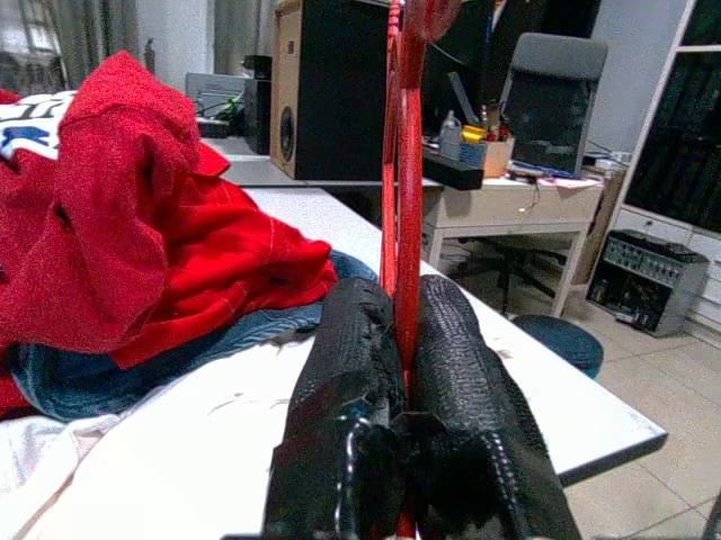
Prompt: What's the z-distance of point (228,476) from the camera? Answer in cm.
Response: 21.0 centimeters

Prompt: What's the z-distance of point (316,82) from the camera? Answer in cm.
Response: 84.6 centimeters

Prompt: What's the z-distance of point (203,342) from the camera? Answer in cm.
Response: 27.5 centimeters

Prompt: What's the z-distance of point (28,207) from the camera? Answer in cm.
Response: 22.9 centimeters

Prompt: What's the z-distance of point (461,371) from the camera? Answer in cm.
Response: 6.4 centimeters

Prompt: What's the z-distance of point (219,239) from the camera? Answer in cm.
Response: 28.7 centimeters

